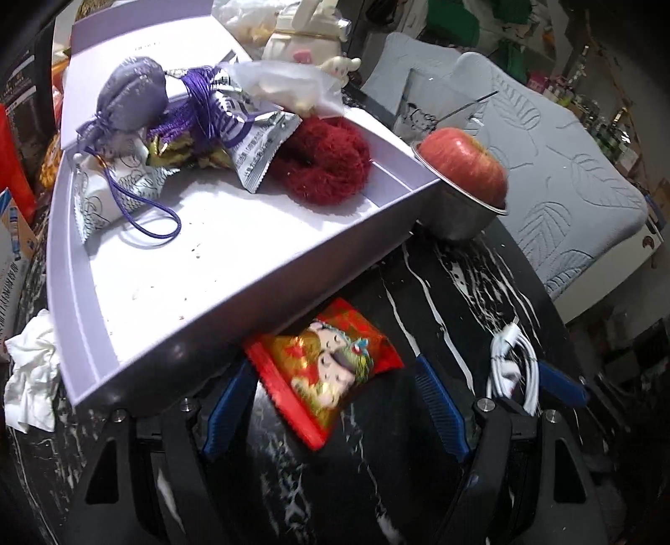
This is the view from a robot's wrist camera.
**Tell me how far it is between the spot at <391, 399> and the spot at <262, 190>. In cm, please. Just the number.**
16.9

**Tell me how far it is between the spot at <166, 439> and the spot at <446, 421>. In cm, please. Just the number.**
9.0

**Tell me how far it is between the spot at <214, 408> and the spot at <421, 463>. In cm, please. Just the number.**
10.8

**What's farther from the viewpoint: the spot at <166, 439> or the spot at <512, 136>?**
spot at <512, 136>

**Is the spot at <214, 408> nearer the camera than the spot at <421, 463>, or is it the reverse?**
spot at <214, 408>

